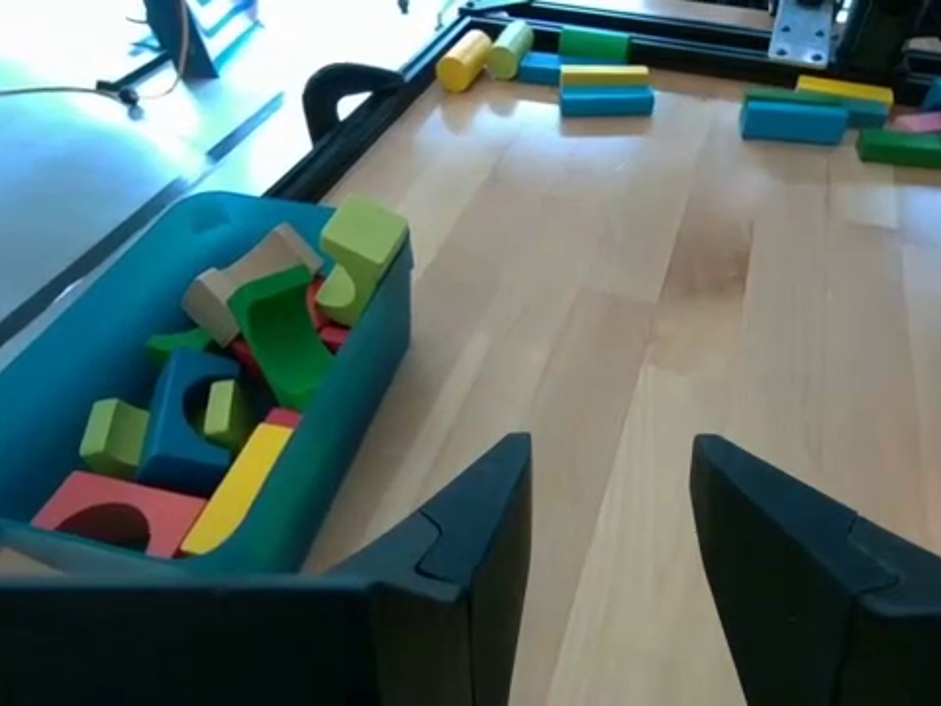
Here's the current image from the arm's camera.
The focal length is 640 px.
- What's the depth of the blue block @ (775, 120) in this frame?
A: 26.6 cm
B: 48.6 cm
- B
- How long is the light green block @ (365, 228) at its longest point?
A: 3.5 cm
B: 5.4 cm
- B
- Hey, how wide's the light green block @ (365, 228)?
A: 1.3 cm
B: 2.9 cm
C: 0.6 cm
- B
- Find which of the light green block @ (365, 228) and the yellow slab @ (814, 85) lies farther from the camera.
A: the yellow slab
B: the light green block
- A
